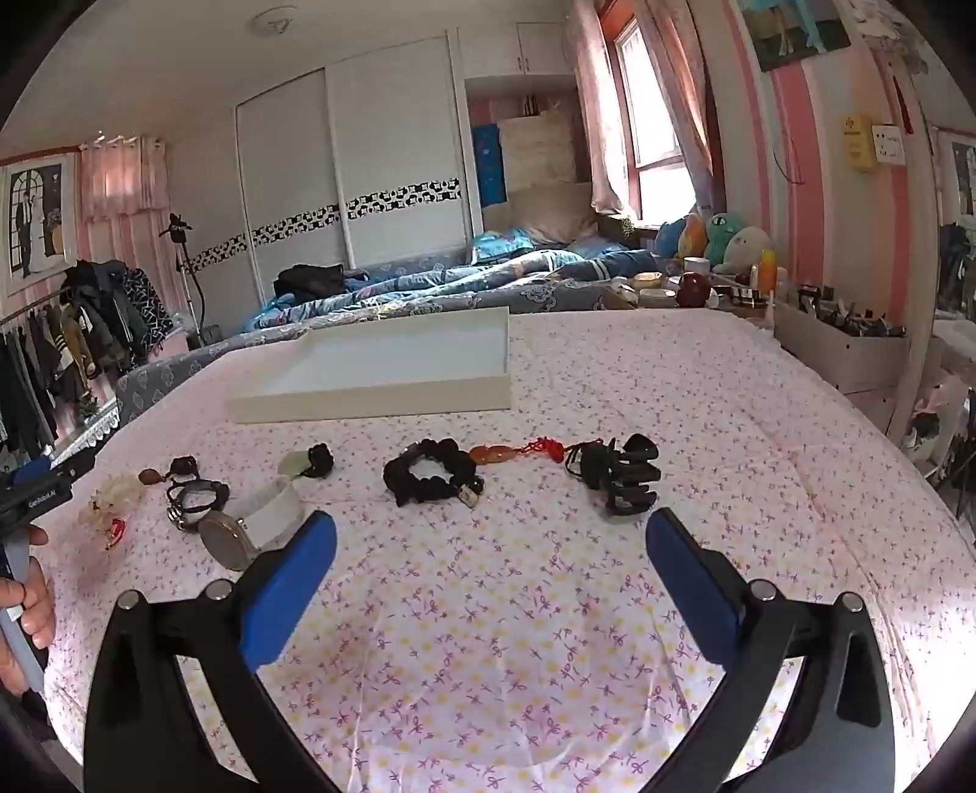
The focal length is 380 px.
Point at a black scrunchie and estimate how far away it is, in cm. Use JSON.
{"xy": [404, 485], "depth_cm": 24.2}
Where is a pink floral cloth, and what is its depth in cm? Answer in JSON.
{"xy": [510, 642], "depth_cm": 14.9}
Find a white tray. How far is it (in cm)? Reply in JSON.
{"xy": [428, 362], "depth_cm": 46.5}
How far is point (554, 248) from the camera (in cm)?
228.3
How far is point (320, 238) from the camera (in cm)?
263.7
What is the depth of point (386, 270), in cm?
257.9
